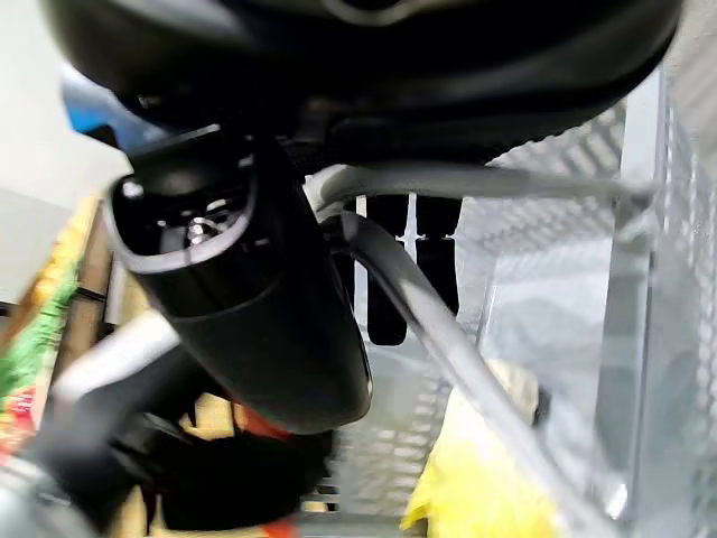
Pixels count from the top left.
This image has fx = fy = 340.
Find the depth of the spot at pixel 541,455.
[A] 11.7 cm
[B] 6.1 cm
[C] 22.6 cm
A
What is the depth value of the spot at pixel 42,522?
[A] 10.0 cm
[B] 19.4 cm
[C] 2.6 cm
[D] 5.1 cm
A
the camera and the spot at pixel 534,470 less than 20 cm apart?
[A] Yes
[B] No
A
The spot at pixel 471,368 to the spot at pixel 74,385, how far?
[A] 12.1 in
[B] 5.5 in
B
